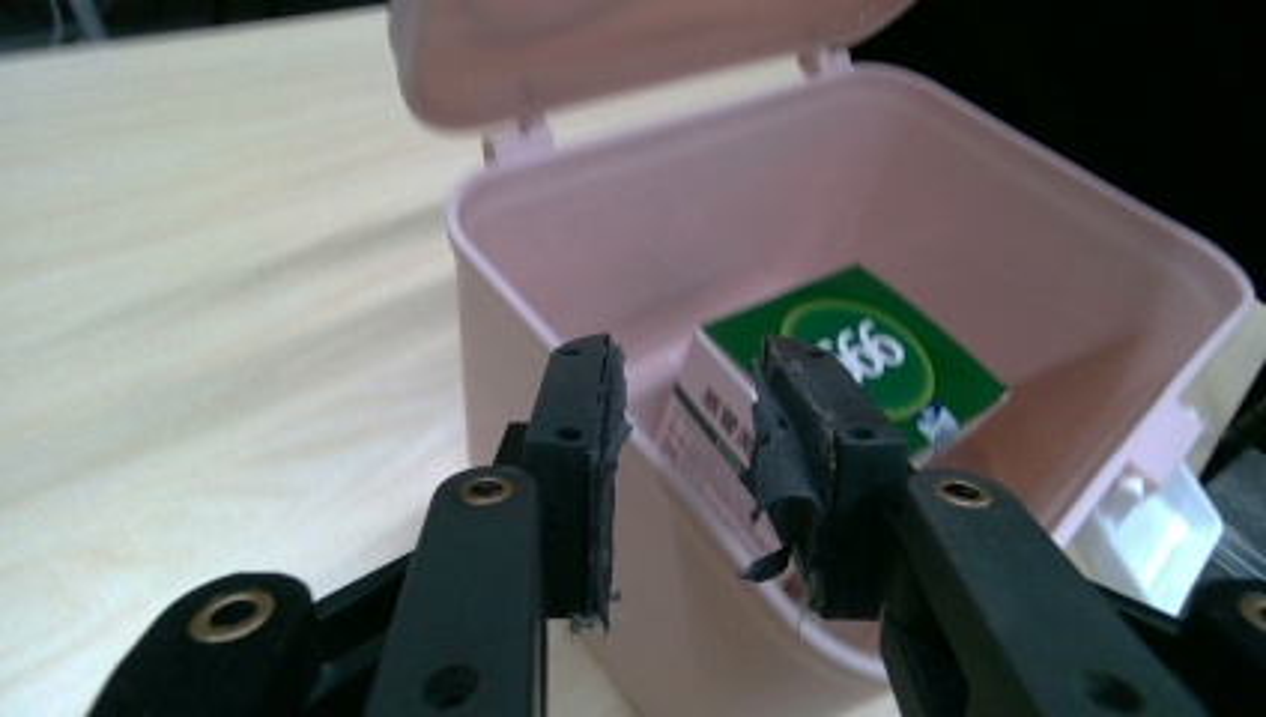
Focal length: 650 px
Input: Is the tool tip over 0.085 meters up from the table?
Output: Yes
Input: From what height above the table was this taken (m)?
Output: 0.230
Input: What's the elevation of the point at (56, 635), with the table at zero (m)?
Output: 0.000
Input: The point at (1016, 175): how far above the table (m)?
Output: 0.116
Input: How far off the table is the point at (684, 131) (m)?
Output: 0.120
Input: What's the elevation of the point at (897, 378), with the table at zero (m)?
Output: 0.076
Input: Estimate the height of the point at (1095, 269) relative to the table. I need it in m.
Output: 0.102
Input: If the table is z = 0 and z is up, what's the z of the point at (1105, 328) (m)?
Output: 0.086
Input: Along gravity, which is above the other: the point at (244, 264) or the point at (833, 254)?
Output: point at (833, 254)
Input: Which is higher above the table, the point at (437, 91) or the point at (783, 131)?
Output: point at (437, 91)
